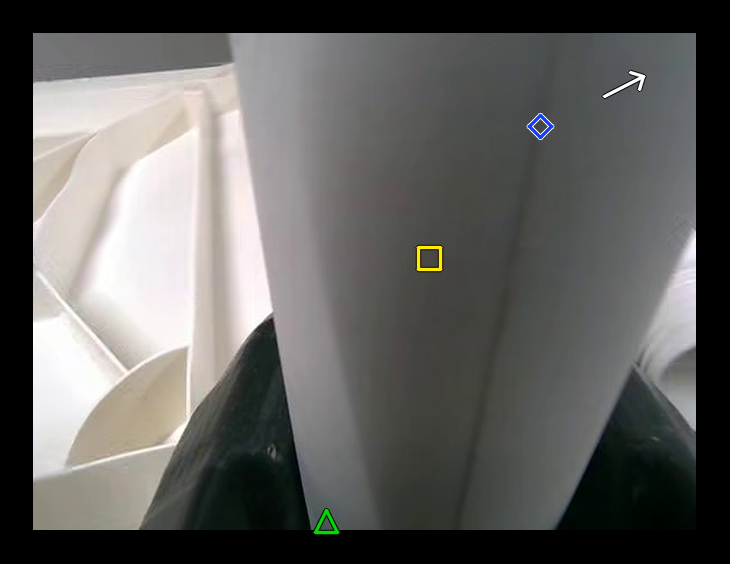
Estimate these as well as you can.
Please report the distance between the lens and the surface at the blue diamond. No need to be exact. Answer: 43 millimetres
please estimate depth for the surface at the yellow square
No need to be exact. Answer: 50 millimetres
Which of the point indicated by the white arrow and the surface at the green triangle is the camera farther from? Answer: the surface at the green triangle
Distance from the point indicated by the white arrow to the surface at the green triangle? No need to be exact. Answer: 63 millimetres
